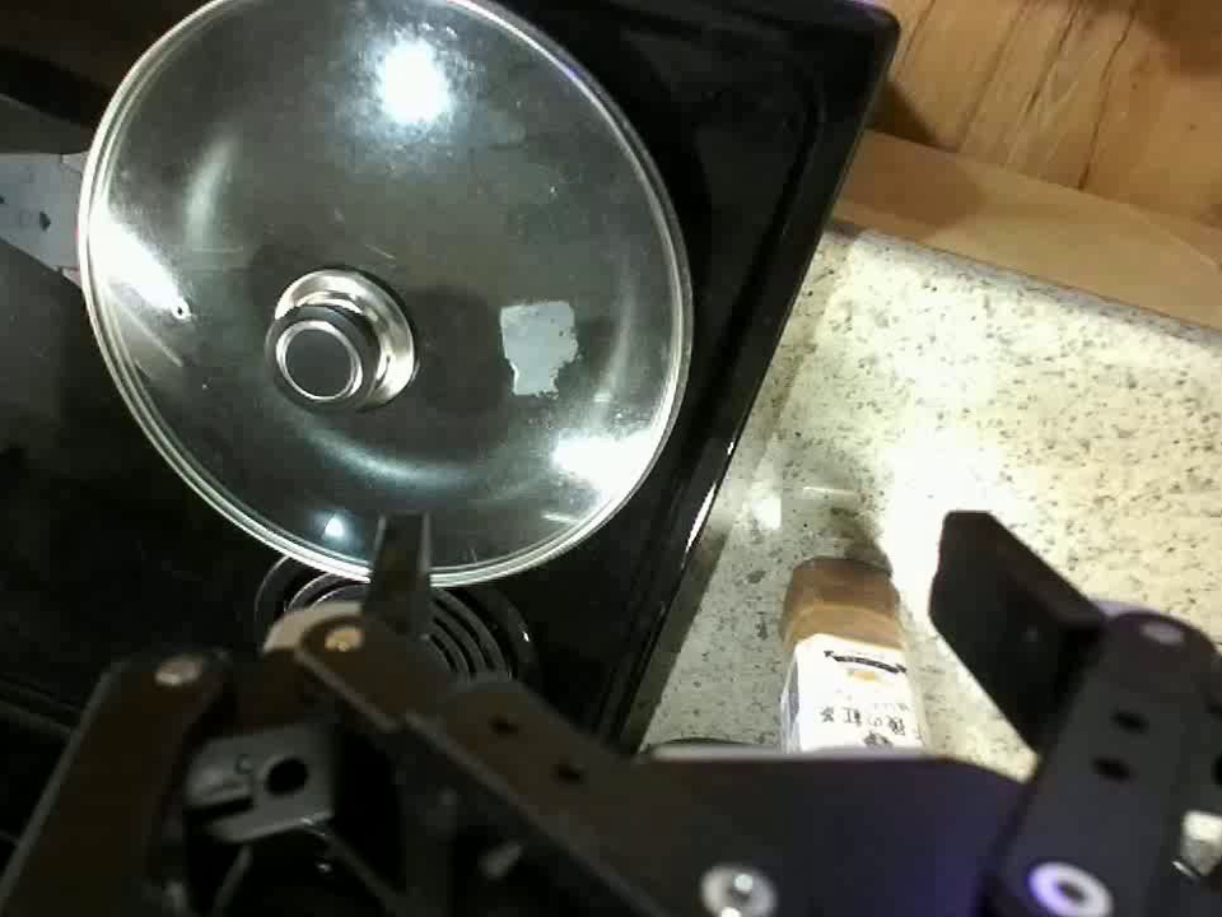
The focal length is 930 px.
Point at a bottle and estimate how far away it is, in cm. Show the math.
Location: (849, 704)
Edge pixels: (784, 655), (905, 655)
Apparent span = 905 − 784 = 121 px
Physical span ≈ 5.7 cm
Distance from the camera = focal length × physical span / apparent span = 930 × 5.7 / 121 = 43.8 cm
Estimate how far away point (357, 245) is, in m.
0.453
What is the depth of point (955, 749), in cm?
56.8
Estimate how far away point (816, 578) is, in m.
0.516
